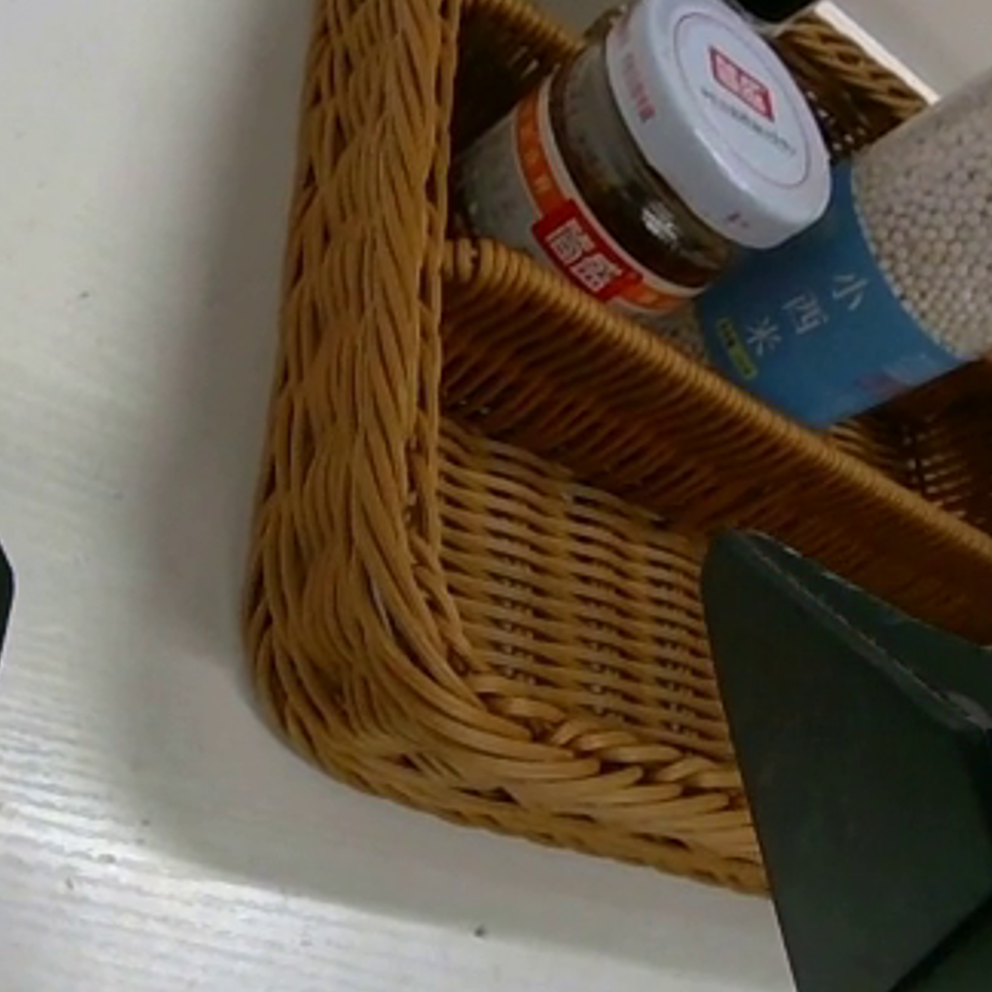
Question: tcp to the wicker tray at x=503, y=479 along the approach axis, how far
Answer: 0.102 m

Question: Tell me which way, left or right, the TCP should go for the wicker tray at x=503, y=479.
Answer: Right

